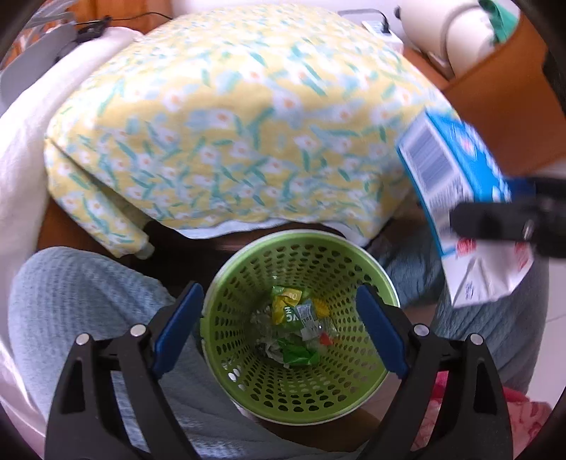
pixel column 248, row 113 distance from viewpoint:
139 mm
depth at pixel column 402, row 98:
126 mm
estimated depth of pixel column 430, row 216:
94 mm
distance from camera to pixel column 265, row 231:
323 mm
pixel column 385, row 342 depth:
73 mm
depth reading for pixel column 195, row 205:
232 mm
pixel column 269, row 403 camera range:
233 mm
